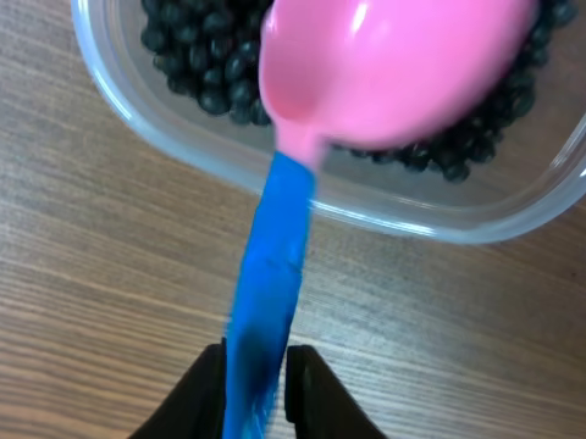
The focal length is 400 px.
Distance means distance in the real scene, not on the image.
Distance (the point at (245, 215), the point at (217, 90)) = 83 millimetres
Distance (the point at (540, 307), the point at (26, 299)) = 294 millimetres
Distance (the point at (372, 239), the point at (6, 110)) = 183 millimetres
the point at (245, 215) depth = 197 millimetres
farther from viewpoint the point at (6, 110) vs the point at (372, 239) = the point at (372, 239)
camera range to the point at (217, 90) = 124 millimetres
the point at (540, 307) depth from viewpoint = 249 millimetres
